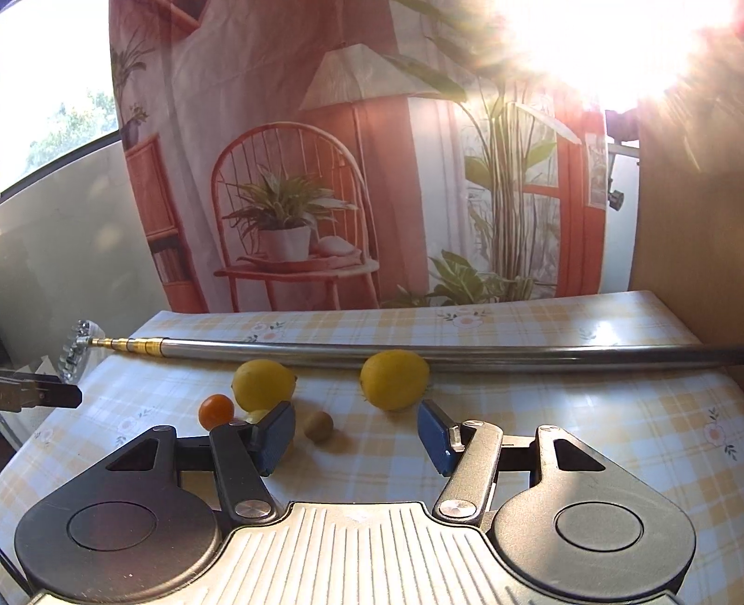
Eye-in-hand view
(1) Please report the distance between the lens and the small brown fruit at <319, 425>. (in centimetres) A rough figure will do. Answer in a sentence.
Solution: The z-distance from the camera to the small brown fruit at <319, 425> is 29 cm.
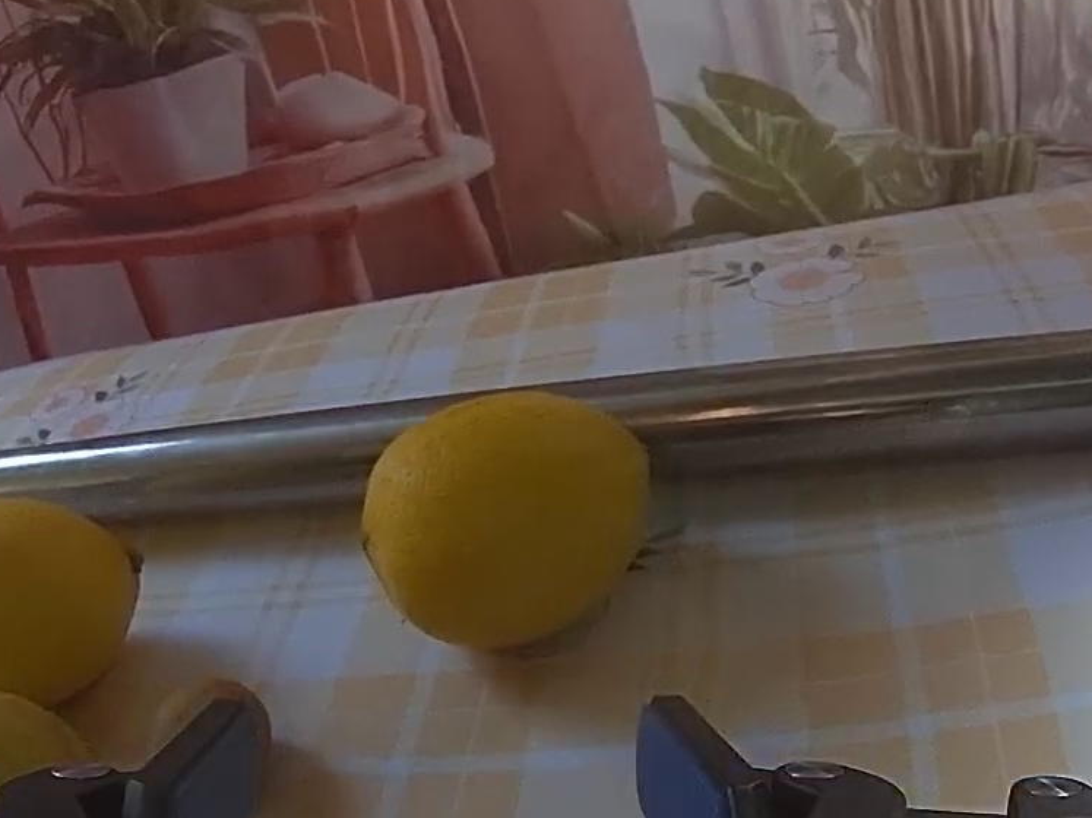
(2) Please report the distance between the lens and the lemon at <507, 513>. (in centimetres) A rough figure will do. Answer in a sentence.
Solution: The z-distance from the camera to the lemon at <507, 513> is 22 cm.
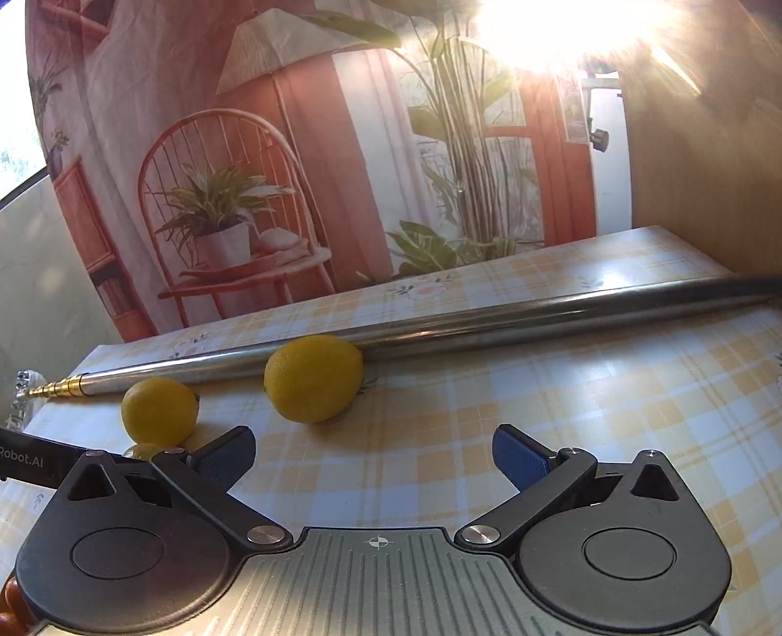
(3) Please report the distance between the lens and the yellow lemon at <313, 376>. (in centimetres) A rough figure will do. Answer in a sentence.
Solution: The z-distance from the camera to the yellow lemon at <313, 376> is 21 cm.
